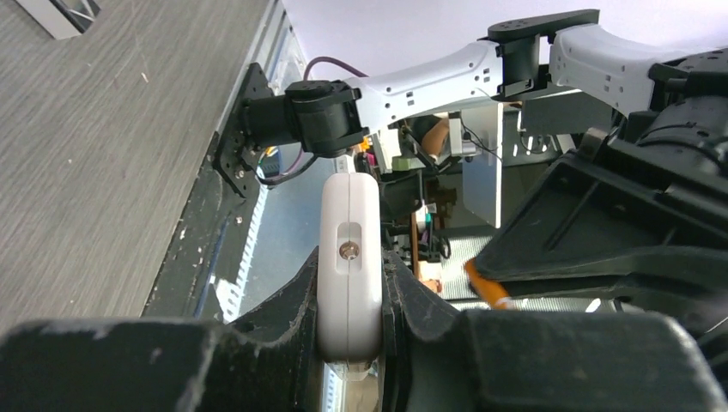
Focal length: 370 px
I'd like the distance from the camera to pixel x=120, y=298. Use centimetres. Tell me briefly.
Seen from the camera, pixel x=120, y=298 lies at a depth of 27.3 cm.
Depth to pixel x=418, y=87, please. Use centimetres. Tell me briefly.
In this image, the depth of pixel x=418, y=87 is roughly 44.2 cm.
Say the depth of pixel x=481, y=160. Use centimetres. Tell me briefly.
The range from the camera to pixel x=481, y=160 is 101.5 cm.
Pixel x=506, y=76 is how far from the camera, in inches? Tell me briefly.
Pixel x=506, y=76 lies at roughly 18.6 in from the camera.
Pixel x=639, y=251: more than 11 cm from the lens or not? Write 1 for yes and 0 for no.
1
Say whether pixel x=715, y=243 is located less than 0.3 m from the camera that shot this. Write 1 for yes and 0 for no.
1
